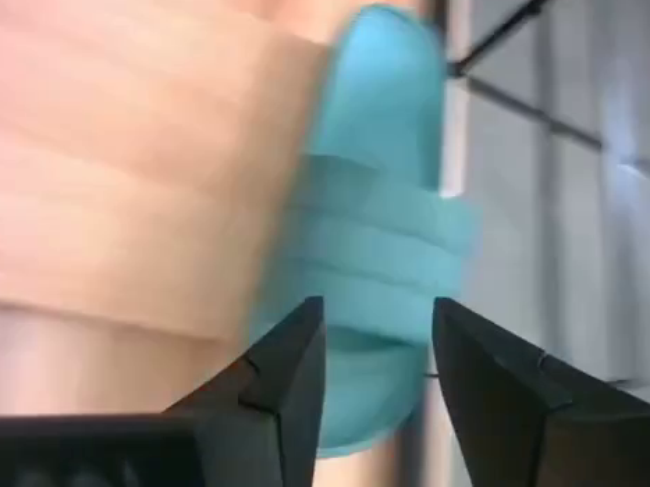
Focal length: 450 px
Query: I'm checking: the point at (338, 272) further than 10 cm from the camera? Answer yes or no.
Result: yes
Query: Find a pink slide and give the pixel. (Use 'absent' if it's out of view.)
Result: absent
